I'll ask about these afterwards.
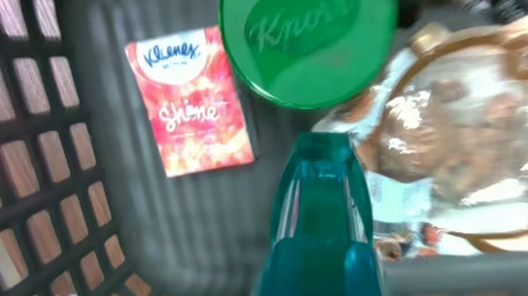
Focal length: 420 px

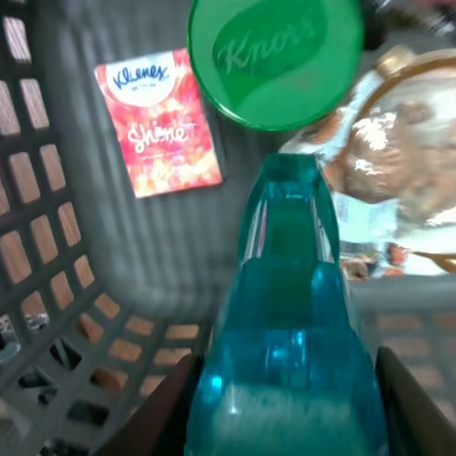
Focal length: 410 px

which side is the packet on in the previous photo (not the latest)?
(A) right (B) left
B
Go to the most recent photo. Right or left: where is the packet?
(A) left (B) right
A
